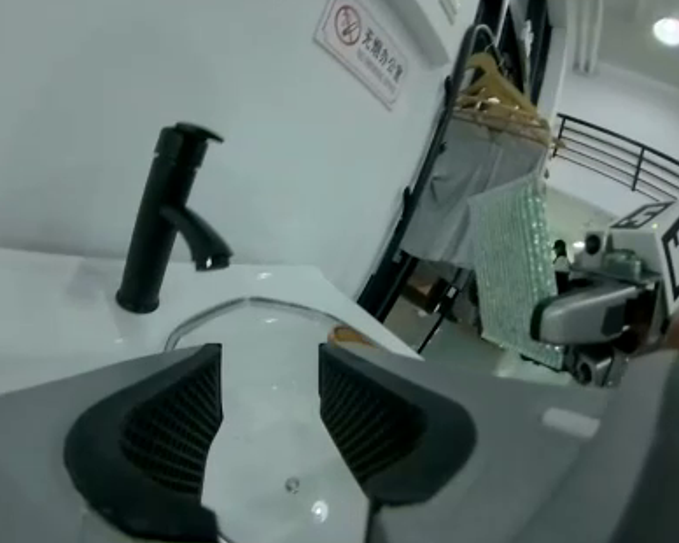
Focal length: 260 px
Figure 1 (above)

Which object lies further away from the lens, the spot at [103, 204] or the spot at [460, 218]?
the spot at [460, 218]
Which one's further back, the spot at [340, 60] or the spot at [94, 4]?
the spot at [340, 60]
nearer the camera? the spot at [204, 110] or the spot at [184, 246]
the spot at [204, 110]
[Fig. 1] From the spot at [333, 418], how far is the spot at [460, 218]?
~99.0cm
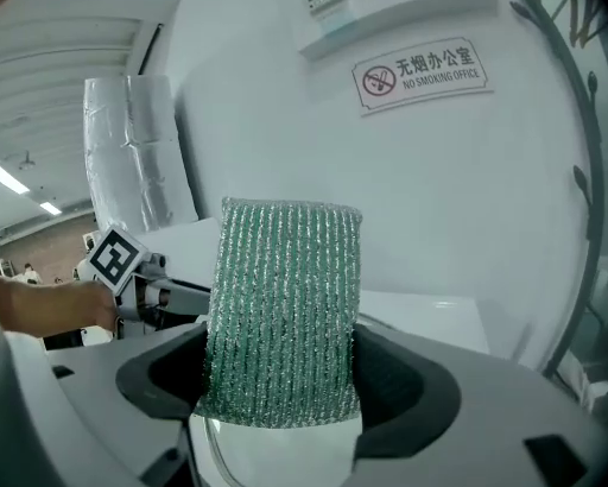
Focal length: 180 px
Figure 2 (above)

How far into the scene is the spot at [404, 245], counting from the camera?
~34.1cm
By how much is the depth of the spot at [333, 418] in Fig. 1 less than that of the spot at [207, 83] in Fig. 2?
37.8cm
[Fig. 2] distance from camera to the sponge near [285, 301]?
~8.1cm
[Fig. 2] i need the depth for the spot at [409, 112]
~26.3cm
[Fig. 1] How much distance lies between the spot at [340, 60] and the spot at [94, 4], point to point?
~35.6cm
